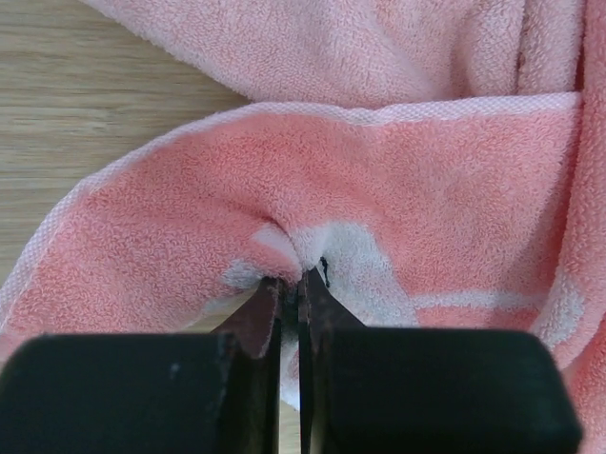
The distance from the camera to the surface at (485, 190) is 13.8 cm.
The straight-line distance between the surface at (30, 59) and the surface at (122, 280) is 8.1 cm.
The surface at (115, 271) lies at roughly 13.9 cm from the camera.
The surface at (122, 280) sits 14.0 cm from the camera.
